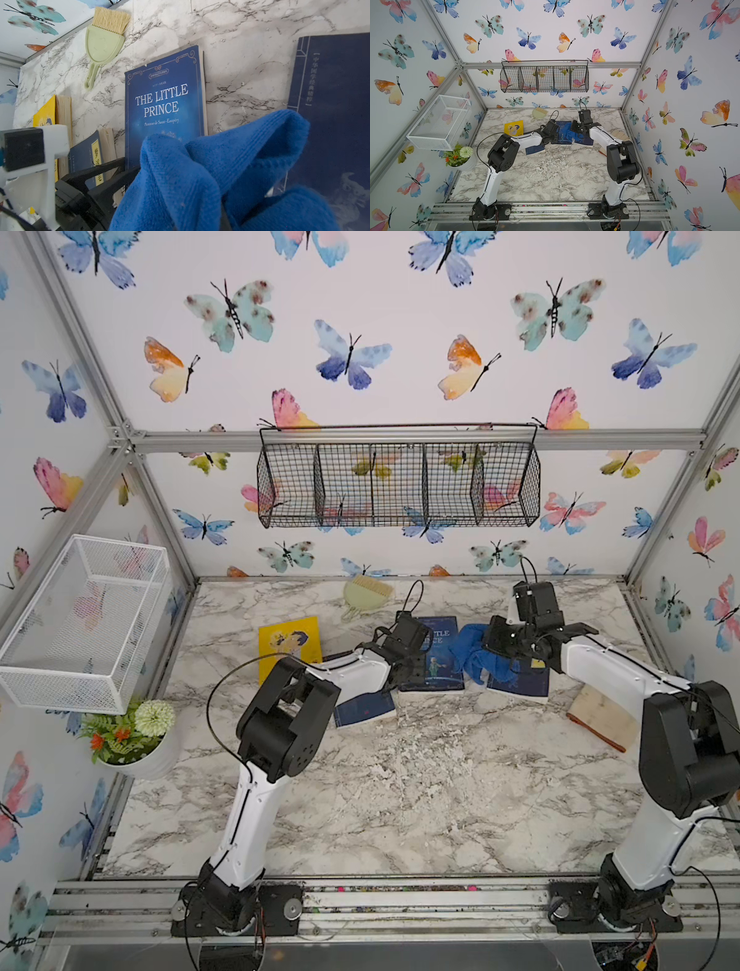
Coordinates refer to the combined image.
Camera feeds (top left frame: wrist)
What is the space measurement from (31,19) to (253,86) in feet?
1.815

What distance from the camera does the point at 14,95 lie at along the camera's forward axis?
628 mm

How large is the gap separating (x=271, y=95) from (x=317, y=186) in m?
0.089

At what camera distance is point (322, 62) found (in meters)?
0.155

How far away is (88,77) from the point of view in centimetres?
37.4

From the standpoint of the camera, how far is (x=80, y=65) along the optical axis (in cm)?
40.4

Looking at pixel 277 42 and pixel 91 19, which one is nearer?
pixel 277 42

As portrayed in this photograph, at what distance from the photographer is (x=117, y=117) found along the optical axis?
1.054 feet

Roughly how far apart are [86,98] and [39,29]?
0.275m

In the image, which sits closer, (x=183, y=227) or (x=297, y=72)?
(x=183, y=227)

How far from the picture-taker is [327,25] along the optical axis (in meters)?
0.163

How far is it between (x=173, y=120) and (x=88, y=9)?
1.194 feet

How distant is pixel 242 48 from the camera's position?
0.208 m

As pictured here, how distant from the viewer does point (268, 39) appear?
0.192m

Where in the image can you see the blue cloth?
(215,165)

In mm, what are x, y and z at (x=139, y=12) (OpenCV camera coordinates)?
(-82, -177, 316)

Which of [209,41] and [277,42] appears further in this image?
[209,41]

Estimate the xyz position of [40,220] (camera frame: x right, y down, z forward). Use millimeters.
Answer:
(-134, 91, 178)
